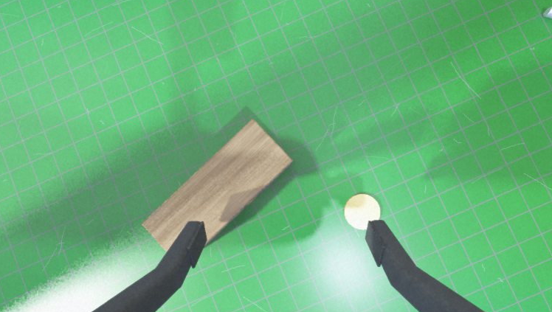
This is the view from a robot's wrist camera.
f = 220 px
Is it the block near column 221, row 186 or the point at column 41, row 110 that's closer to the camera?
the block near column 221, row 186
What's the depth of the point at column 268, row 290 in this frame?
0.158m
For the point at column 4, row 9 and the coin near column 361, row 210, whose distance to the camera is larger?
the point at column 4, row 9
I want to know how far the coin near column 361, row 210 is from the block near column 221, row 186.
0.098m
